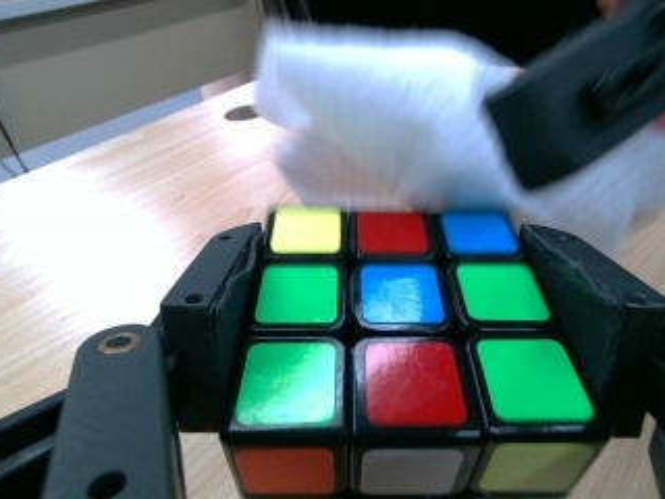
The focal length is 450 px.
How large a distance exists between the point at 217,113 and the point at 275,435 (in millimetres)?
493

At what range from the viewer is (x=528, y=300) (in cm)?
8.4

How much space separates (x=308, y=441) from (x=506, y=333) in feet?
0.127

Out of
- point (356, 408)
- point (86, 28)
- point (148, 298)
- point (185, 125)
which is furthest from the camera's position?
point (86, 28)

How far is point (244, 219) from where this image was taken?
1.065 ft

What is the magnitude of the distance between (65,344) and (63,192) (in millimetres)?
201

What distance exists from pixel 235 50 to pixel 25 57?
699 mm

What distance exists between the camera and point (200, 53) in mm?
1636

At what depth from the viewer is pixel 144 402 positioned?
0.192 ft

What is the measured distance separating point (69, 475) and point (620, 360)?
7.5cm

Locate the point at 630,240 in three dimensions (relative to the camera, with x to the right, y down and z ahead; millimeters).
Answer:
(174, -5, 257)

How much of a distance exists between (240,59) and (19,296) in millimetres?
1673

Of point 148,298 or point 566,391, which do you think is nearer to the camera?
point 566,391

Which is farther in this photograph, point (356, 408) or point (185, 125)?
point (185, 125)

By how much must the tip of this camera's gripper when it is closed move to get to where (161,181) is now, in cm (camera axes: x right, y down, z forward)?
(-16.0, -6.0, 27.9)

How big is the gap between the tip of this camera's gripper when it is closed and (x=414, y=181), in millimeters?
22

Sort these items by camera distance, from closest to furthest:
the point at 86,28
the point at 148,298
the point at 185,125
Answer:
the point at 148,298
the point at 185,125
the point at 86,28

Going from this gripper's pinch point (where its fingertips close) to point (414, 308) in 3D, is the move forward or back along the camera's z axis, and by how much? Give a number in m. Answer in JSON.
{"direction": "back", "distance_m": 0.027}

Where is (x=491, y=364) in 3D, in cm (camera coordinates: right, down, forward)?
(2.6, 1.9, 7.3)

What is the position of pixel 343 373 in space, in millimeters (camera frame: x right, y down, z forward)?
(2, 20, 73)

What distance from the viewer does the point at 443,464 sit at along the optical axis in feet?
0.222

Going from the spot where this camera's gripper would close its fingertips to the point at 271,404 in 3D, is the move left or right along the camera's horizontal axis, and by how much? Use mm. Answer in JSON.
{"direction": "left", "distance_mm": 22}

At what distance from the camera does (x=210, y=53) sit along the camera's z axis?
5.473 ft

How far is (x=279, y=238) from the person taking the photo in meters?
0.100

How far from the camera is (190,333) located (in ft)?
0.235

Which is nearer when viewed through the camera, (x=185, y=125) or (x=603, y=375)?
(x=603, y=375)

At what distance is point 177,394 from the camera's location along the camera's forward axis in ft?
0.236
